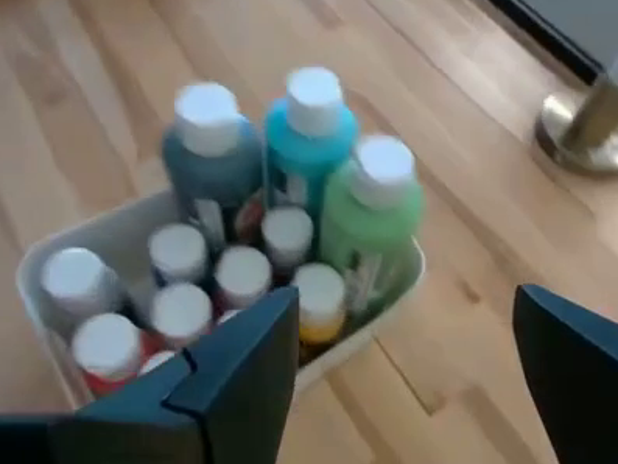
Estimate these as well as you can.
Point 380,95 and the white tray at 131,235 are 27.2cm apart.
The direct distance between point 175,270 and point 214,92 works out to 9.0cm.
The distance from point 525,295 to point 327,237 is 16.9cm.
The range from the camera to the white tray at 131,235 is 32.8cm.
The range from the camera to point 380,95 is 48.4cm.
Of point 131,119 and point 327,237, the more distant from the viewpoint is point 131,119.
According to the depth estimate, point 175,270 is 26.7cm from the camera.
